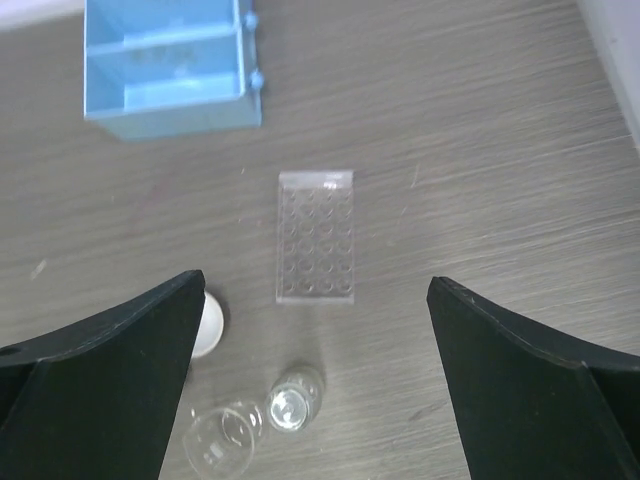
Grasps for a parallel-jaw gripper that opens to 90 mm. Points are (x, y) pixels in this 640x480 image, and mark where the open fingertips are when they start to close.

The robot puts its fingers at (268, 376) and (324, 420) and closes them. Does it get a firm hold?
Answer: Yes

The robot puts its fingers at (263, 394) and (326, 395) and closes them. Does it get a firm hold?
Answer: Yes

